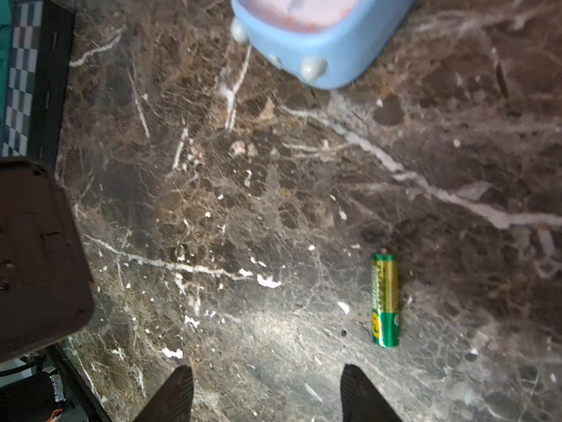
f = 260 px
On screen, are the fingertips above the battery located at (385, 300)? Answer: No.
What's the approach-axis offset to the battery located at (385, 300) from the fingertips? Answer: Close to 4.7 cm.
